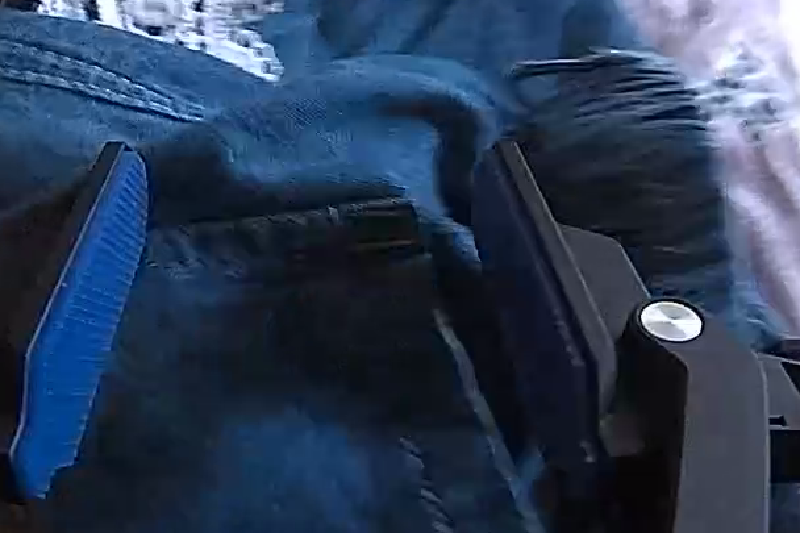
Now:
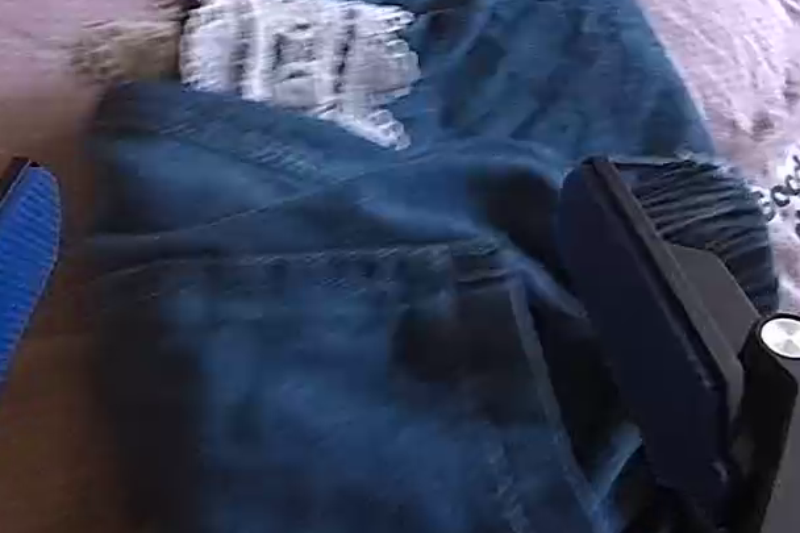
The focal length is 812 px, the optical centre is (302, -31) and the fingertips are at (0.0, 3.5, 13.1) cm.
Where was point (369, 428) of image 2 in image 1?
[262, 434]
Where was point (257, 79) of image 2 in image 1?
out of view
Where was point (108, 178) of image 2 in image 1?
out of view
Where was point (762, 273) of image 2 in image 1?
[705, 180]
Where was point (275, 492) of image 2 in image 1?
[160, 513]
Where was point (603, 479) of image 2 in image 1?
[526, 486]
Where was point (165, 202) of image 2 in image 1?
[2, 164]
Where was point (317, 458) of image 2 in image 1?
[203, 473]
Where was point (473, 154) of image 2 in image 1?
[358, 79]
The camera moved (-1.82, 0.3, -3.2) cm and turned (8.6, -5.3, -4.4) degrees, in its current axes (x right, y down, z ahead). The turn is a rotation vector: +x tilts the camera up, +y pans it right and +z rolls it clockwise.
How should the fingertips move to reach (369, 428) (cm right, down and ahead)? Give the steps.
In image 1: (262, 434)
Lens distortion: large, but it has little effect on this depth
Without the rotation = (262, 434) rotated by (-8.6, 5.3, 4.4) degrees = (293, 609)
Disparity in y = 609 - 428 = 181 px
Pixels from centre = 609 - (-31) = 640 px
Depth = (focal length * move down - pixels from centre * move ahead) / disparity = (812 * 0.3 - 640 * (-3.2)) / 181 = (243.6 - (-2048)) / 181 = 2291.6 / 181 = 12.7 cm
Right of the camera ≈ 1.2 cm
Down from the camera ≈ 8.1 cm
From the fingertips = (right, down, depth) - fingertips = (1.2, 8.1, 12.7) - (0.0, 3.5, 13.1) = (1.2, 4.6, -0.4) cm
Between the fingers? no
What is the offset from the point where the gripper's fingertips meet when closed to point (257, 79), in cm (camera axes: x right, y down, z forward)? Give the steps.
In image 1: out of view, so can't triangulate
Estimated depth ≈ 18.1 cm
Right of the camera = (x - centre x) * depth / focal length = (257 - 302) * 18.1 / 812 = -1.0 cm
Down from the camera = (y - centre y) * depth / focal length = (79 - (-31)) * 18.1 / 812 = 2.5 cm
From the fingertips = (right, down, depth) - fingertips = (-1.0, 2.5, 18.1) - (0.0, 3.5, 13.1) = (-1.0, -1.0, 5.0) cm
Between the fingers? no
